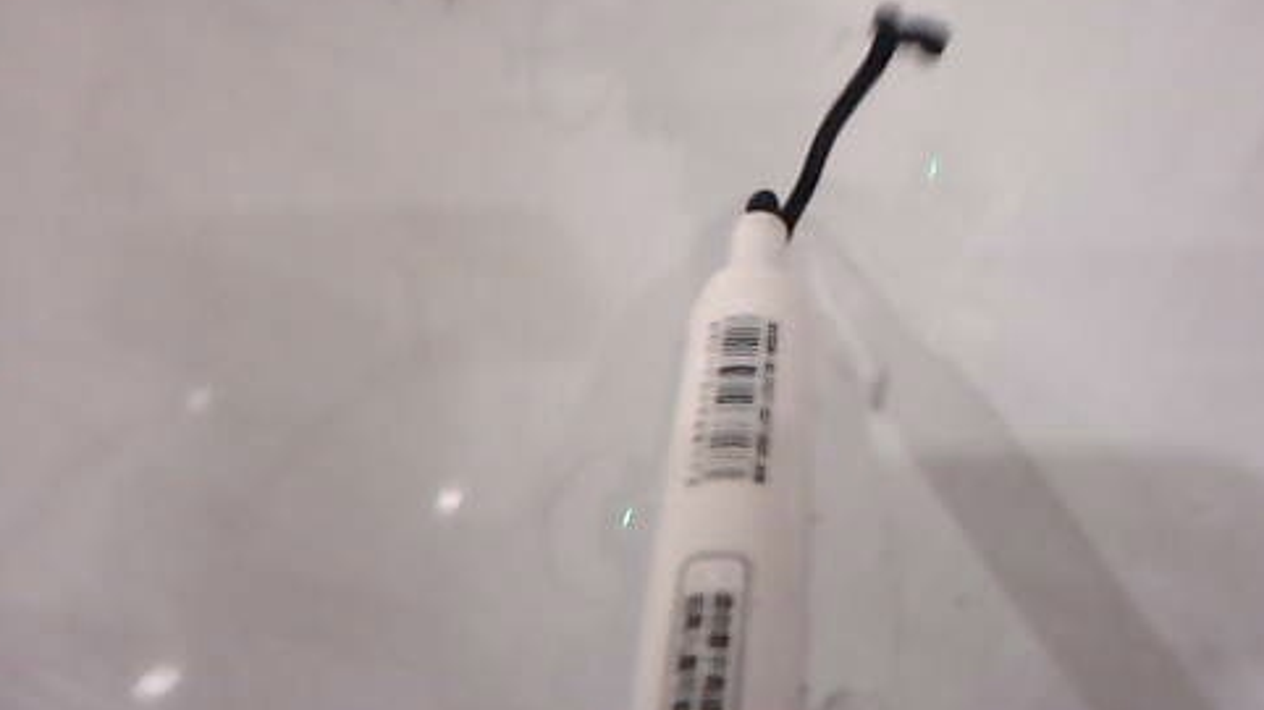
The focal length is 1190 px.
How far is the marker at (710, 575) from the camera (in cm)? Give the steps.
Actual span ~ 1.4 cm
Opposite edges: (652, 569), (803, 586)
Span in pixels = sqrt((803 - 652)**2 + (586 - 569)**2) = 152 px
Distance from the camera = focal length * actual span / span in pixels = 1190 * 1.4 / 152 = 11.0 cm
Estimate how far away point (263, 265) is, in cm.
21.0
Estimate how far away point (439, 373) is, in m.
0.20
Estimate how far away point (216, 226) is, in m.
0.21
